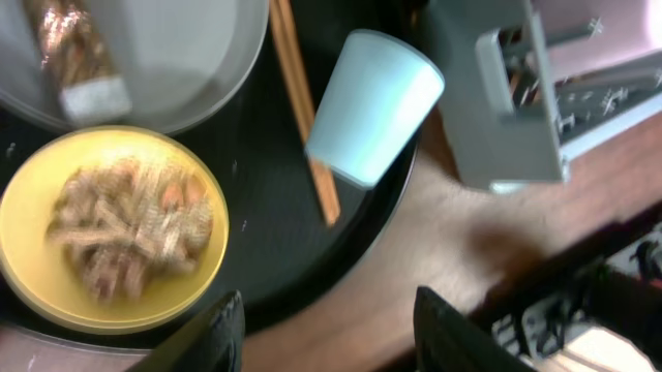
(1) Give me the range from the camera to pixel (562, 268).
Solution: Roughly 14.6 inches from the viewpoint.
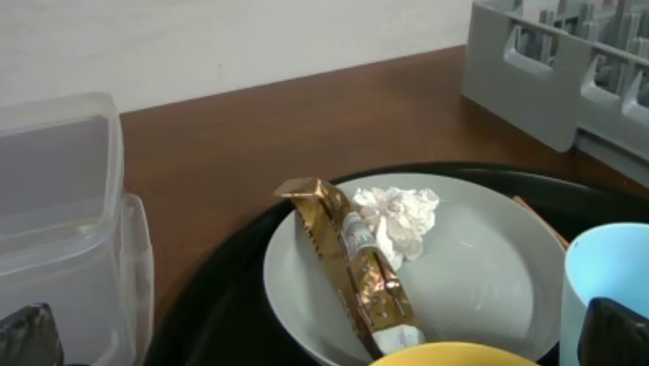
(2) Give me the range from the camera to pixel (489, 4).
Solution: Roughly 21.7 inches from the viewpoint.
